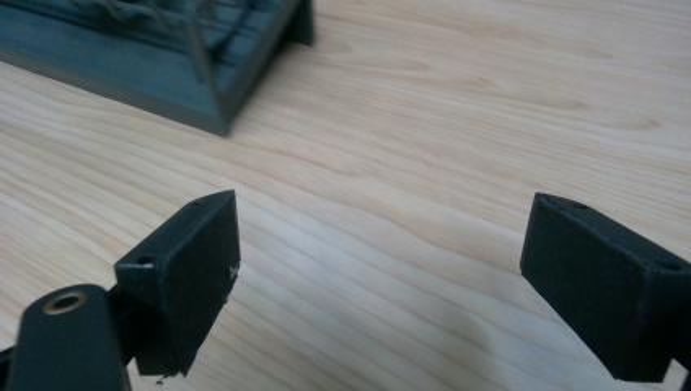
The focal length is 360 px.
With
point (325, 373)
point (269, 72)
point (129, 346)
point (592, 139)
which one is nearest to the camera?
point (129, 346)

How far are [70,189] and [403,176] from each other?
146 mm

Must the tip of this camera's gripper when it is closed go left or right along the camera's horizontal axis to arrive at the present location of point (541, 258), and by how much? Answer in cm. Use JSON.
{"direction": "right", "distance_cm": 4.0}

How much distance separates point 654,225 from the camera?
14.1 centimetres

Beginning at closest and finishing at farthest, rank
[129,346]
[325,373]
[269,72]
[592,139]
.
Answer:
[129,346], [325,373], [592,139], [269,72]

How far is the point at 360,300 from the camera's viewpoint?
0.12 metres

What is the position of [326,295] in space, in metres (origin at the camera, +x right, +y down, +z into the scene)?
(-0.006, 0.035, 0.124)

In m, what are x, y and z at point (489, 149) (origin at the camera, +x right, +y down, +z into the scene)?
(0.069, -0.022, 0.168)

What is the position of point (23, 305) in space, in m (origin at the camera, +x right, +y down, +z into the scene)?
(-0.108, 0.037, 0.119)

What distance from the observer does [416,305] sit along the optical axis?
12.2 cm

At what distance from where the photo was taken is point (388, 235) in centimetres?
13.9

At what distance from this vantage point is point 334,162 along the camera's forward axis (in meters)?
0.16

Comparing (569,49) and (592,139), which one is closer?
(592,139)

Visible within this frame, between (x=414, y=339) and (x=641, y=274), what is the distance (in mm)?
69

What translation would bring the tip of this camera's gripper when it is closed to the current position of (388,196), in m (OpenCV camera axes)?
(0.010, -0.006, 0.039)

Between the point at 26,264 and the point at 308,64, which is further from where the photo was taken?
the point at 308,64

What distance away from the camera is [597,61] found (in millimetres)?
213

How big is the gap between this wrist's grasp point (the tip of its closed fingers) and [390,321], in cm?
3.7

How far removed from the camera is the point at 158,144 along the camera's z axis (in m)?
0.17

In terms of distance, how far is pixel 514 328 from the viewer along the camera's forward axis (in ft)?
0.38

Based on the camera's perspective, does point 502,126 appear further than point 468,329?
Yes

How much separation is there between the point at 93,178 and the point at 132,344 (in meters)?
0.12

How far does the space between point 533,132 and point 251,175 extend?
138mm

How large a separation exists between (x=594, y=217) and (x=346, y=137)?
11.4cm

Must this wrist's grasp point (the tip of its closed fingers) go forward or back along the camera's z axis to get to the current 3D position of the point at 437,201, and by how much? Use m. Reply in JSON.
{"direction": "forward", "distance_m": 0.037}

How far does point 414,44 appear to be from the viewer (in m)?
0.23

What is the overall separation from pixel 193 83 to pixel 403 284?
0.13m
